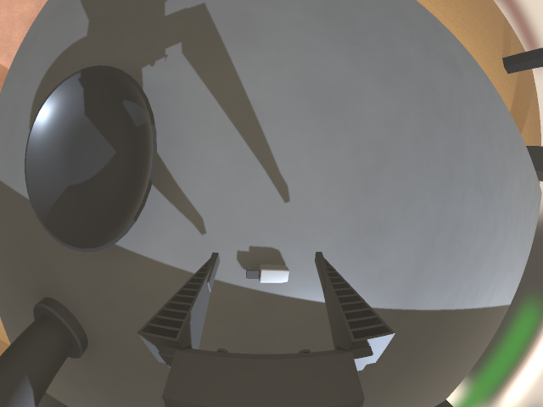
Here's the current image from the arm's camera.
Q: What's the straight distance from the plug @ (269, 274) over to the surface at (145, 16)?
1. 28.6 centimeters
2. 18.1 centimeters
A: 1
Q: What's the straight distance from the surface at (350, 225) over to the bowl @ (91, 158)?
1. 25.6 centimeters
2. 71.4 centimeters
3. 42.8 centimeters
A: 1
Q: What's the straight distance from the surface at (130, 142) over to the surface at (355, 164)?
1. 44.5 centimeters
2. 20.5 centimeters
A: 2
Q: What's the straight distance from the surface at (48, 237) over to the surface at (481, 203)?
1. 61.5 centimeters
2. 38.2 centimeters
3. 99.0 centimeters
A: 1
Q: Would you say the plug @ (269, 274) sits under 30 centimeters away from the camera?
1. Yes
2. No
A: 1
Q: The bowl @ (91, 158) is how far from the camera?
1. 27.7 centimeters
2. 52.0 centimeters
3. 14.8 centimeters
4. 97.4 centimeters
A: 3
